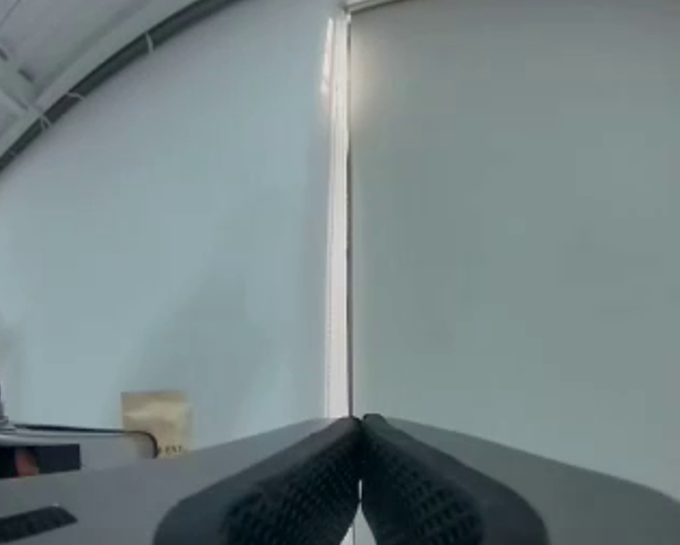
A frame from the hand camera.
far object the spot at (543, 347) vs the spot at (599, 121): The spot at (599, 121)
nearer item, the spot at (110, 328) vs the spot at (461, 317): The spot at (461, 317)
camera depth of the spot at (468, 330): 54 centimeters
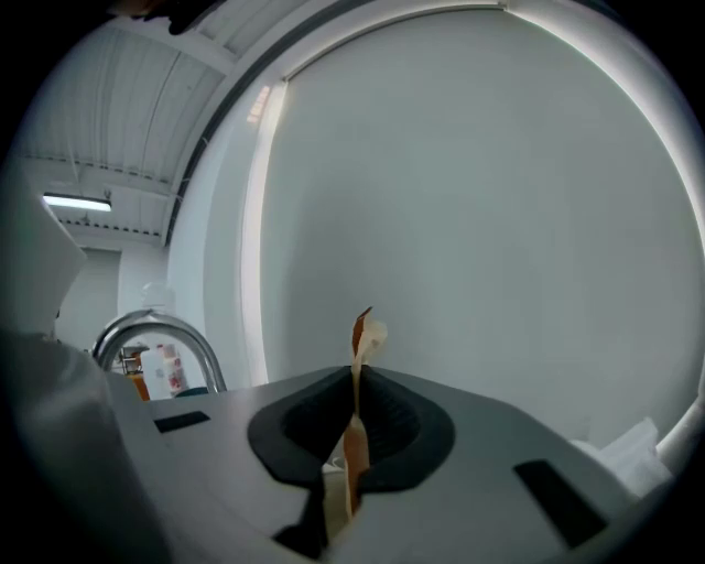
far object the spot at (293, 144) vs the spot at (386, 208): The spot at (293, 144)
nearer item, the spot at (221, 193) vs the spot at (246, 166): The spot at (221, 193)
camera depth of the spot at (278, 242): 46 centimeters
